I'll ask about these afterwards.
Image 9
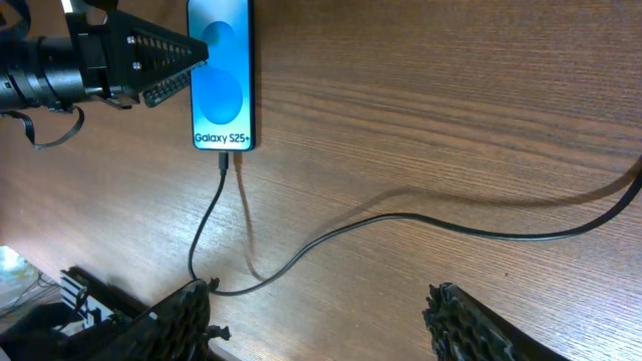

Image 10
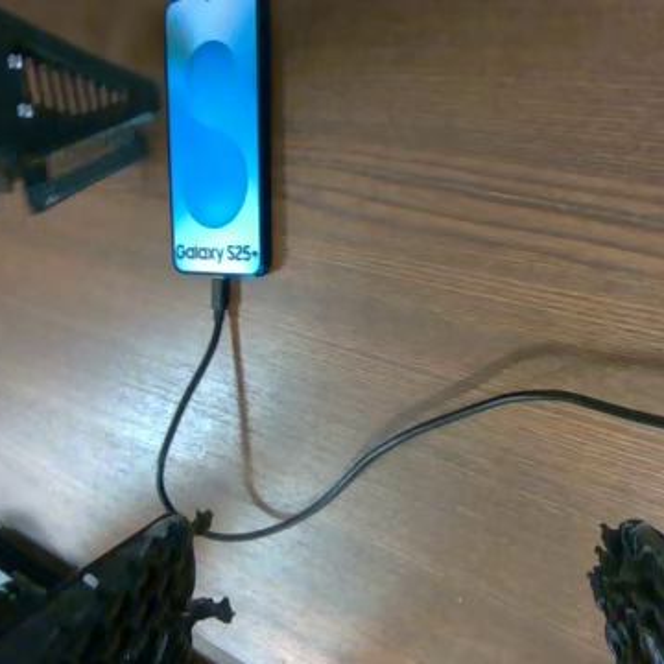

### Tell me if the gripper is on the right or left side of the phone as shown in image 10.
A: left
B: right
B

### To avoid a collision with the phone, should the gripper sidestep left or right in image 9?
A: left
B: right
B

